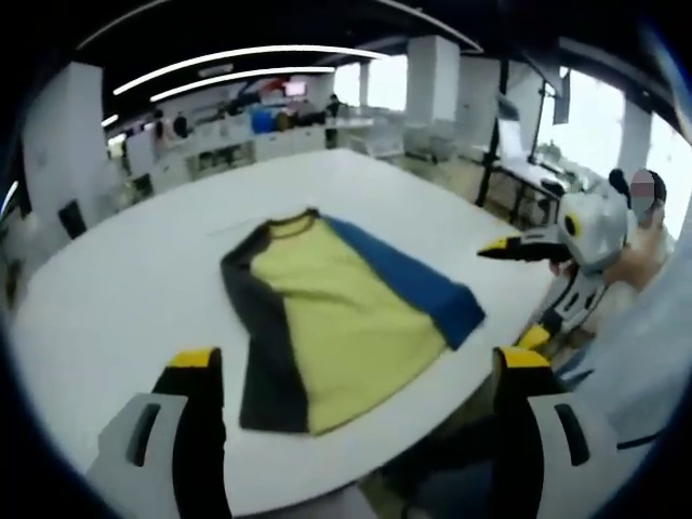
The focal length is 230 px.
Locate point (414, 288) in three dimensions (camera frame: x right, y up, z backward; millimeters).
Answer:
(93, -54, -348)

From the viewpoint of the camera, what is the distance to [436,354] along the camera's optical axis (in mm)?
273

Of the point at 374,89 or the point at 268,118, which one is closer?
the point at 268,118

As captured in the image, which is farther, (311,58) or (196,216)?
(311,58)

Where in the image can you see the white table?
(130, 292)

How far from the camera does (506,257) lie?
26.2 cm

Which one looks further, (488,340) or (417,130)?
(417,130)

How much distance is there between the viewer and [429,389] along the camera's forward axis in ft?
0.769

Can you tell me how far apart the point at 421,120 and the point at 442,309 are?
441.8cm

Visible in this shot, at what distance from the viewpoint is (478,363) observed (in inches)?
10.08

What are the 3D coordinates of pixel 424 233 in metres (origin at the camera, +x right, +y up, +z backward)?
(0.160, 0.048, -0.512)

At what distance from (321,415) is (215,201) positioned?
722 mm

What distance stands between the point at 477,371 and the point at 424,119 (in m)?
4.432

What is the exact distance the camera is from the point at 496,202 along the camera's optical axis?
2.276 metres

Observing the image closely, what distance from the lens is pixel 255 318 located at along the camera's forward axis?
0.959 feet

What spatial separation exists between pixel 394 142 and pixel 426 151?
1.254m

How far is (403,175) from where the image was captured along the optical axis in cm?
84.9

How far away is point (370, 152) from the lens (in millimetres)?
2175
